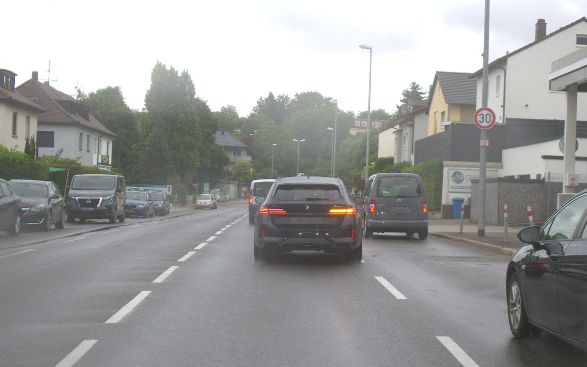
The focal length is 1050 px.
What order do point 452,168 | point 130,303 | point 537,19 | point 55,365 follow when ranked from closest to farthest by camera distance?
point 55,365 → point 130,303 → point 537,19 → point 452,168

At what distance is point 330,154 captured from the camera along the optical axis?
17178 mm

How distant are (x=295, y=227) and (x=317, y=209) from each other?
0.48 metres

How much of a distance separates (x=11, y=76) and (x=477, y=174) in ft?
100

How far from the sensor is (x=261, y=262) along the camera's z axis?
17.3m

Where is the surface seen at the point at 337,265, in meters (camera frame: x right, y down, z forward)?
(0.77, 1.40, 17.26)

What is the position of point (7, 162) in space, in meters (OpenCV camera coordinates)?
(-10.23, -0.61, 37.75)

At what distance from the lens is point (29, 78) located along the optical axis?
2793 inches

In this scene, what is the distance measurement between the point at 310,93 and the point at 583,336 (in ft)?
32.3

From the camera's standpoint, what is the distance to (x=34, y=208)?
30.0 metres

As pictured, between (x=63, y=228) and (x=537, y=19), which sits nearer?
(x=537, y=19)

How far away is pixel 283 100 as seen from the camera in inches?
677

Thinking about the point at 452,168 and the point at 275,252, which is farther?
the point at 452,168

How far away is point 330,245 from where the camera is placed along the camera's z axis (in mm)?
17077

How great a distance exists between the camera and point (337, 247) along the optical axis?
1707 centimetres

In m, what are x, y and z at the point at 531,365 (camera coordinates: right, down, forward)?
(1.94, 1.49, 8.47)

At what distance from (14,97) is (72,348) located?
184ft

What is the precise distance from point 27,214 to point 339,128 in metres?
12.7

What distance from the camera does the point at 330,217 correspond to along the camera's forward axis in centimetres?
1716

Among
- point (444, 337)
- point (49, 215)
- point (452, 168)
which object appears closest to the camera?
point (444, 337)

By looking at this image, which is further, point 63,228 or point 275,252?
point 63,228

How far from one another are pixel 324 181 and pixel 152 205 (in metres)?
39.4

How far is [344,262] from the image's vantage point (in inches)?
717
